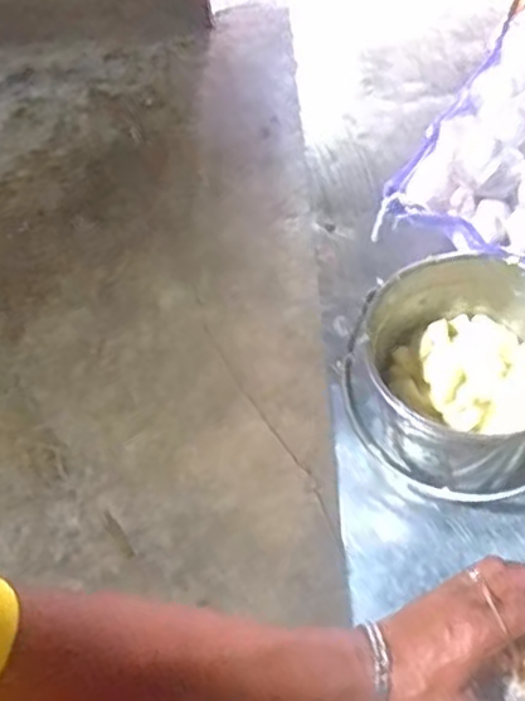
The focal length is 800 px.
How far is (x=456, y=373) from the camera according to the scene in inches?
20.77

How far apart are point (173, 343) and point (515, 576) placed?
1192 millimetres

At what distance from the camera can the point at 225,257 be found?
1748mm

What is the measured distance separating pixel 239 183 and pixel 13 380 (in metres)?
0.68

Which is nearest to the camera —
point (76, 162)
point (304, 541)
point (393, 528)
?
point (393, 528)

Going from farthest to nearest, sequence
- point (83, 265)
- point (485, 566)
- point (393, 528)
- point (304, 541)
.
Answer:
1. point (83, 265)
2. point (304, 541)
3. point (393, 528)
4. point (485, 566)

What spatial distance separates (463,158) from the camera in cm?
60.4

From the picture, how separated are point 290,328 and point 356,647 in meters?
1.17

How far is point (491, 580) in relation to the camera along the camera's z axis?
0.50 m

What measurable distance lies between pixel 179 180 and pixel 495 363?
1444 mm

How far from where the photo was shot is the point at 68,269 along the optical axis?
1705 mm

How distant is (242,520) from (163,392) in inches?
12.15

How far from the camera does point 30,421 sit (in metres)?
1.52

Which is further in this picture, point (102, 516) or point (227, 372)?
point (227, 372)

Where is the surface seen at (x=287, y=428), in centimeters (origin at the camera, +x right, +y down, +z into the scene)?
(4.9, 14.8, 149.8)

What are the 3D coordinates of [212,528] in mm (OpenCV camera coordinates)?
(-87, 314, 1394)

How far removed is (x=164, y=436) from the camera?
1.50 metres

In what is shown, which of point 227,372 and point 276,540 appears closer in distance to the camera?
point 276,540

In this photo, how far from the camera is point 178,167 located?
190.7cm

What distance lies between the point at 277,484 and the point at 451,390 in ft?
3.08

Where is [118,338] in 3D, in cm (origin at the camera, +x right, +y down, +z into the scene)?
(-28.2, -2.1, 161.2)

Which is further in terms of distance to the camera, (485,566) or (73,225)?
(73,225)

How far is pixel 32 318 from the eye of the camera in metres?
1.64
